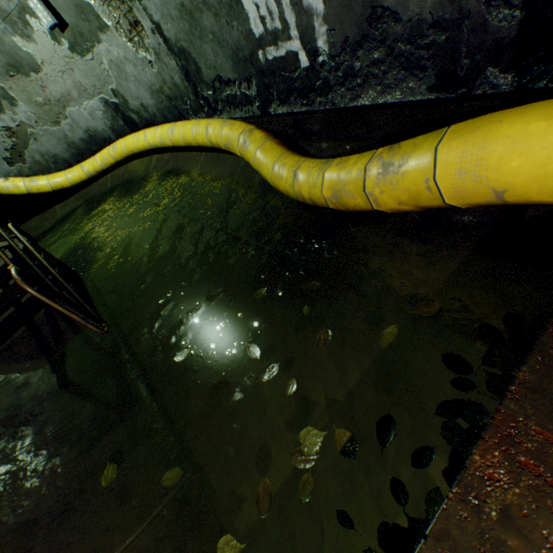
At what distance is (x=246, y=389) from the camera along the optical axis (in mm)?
2160

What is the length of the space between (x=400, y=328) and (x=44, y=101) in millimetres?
8209

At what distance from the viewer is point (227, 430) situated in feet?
6.62

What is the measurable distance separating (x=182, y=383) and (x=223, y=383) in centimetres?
43

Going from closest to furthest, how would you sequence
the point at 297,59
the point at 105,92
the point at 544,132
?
the point at 544,132 < the point at 297,59 < the point at 105,92

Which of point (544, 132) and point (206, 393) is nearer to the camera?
point (544, 132)

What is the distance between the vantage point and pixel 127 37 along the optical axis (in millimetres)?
4469

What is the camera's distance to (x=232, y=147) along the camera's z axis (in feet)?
12.4

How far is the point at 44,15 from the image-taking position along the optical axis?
15.3ft

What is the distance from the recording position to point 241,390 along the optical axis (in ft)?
7.12

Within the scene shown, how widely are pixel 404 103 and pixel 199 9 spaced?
253cm

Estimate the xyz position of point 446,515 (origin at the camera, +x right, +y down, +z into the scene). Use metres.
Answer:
(0.47, 0.67, 0.80)

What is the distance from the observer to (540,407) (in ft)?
2.84

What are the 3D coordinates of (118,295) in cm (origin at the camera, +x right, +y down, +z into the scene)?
(-216, 27, 387)

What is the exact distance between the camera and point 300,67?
2.86m

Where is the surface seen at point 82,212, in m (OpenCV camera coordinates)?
(-4.63, -1.52, 6.77)

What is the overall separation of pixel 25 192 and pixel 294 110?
22.0 ft

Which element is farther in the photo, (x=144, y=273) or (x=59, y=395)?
(x=144, y=273)

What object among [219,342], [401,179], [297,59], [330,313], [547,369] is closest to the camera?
[547,369]

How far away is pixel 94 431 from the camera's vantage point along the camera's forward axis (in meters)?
2.30

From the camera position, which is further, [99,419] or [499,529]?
[99,419]

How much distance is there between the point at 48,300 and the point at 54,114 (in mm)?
6112

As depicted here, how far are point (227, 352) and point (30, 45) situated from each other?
23.2ft
